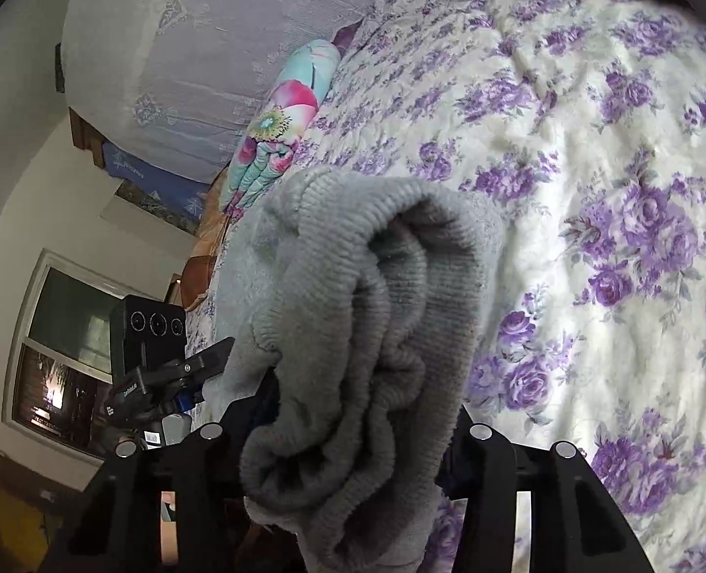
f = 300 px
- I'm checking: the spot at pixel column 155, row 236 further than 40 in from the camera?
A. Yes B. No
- A
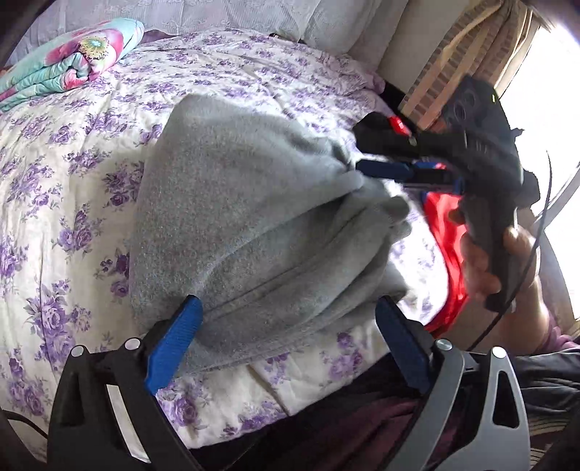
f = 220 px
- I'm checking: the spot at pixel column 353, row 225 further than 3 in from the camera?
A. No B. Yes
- B
